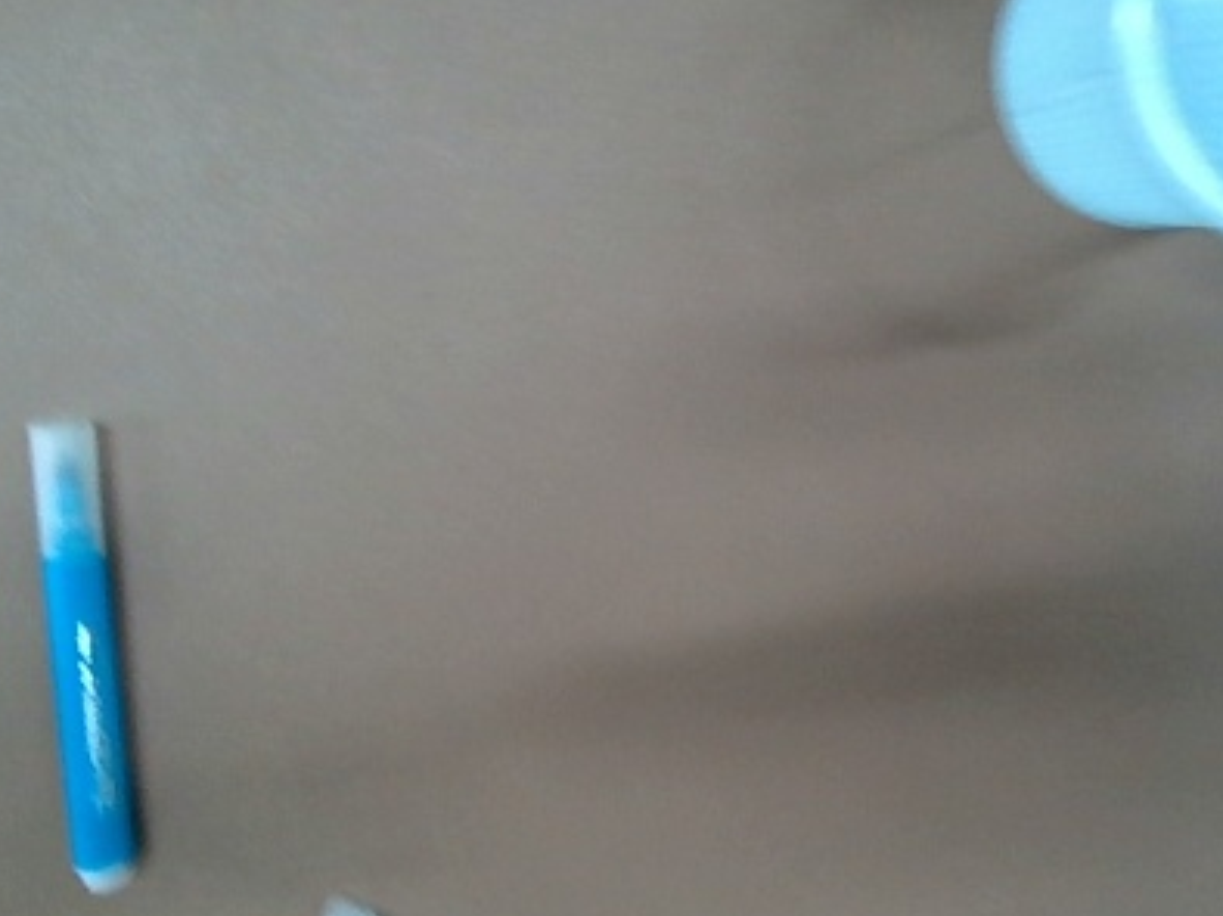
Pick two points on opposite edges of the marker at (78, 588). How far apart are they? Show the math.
Real span ≈ 13.5 cm
Edge pixels: (63, 424), (108, 894)
Span in pixels = sqrt((108 - 63)^2 + (894 - 424)^2) = 472 px
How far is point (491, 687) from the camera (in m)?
0.336
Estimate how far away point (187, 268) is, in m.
0.306
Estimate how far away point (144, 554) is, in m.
0.325
